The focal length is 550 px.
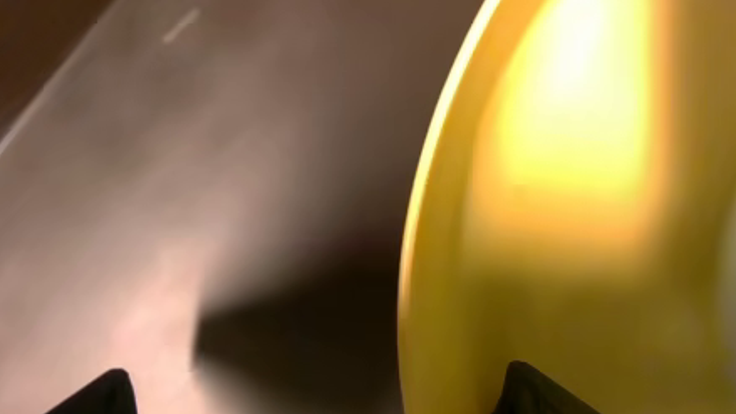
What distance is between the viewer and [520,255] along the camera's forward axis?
99 mm

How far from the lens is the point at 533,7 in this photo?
3.50 inches

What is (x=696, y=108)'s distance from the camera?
0.312ft

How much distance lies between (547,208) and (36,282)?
0.338 feet

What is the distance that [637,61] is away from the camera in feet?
0.307

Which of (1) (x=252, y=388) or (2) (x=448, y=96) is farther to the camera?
(1) (x=252, y=388)

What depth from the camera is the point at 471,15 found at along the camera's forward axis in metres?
0.096

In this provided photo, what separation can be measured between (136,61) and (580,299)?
0.093 metres

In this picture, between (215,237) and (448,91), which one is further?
(215,237)

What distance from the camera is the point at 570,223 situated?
9.8 centimetres

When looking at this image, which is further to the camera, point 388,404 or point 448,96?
point 388,404

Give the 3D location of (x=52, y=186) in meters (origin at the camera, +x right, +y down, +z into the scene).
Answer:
(-0.065, -0.004, 0.105)

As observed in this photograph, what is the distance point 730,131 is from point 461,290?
51mm

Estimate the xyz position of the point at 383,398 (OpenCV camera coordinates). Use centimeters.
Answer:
(0.3, 3.6, 10.4)

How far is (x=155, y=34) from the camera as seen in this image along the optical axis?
0.329ft

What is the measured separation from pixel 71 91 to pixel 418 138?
0.069m

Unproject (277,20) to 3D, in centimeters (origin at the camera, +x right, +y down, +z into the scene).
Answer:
(-1.7, -3.4, 9.8)

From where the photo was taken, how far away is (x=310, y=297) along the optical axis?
0.103 m

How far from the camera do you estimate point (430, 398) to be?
0.090m

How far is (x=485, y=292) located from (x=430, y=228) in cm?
1.8
